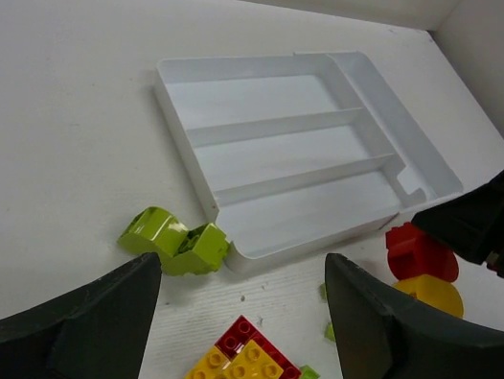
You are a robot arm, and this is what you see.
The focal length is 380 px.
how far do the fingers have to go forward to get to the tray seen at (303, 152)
28.5 cm
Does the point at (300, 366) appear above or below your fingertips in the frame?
Below
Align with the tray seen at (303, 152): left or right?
Right
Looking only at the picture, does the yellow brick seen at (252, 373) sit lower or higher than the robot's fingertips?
Lower
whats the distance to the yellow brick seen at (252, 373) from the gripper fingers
13.4 cm
